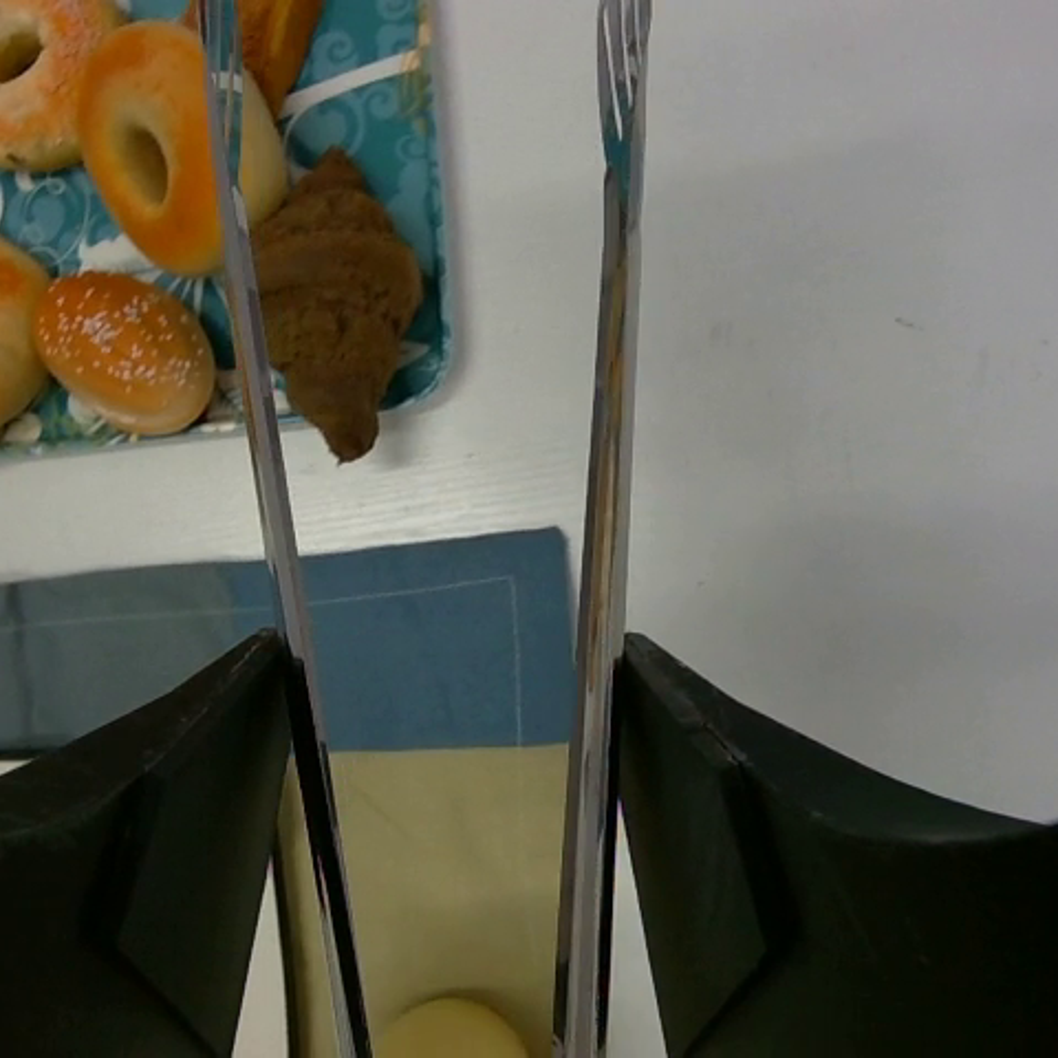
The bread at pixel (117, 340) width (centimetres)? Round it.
It measures about 7cm.
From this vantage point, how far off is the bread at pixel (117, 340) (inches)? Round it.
Its depth is about 13in.
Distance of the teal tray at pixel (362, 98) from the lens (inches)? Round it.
It's roughly 14in from the lens.
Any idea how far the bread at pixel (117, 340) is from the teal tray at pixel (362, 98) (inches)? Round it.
Close to 6in.
